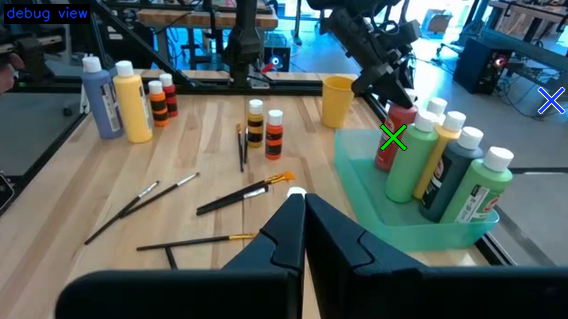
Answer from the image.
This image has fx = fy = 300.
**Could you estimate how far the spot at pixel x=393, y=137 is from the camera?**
It's about 0.55 meters away.

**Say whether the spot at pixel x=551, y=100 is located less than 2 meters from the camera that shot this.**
no

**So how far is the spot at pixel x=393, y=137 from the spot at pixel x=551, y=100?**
Somewhere around 3.10 meters.

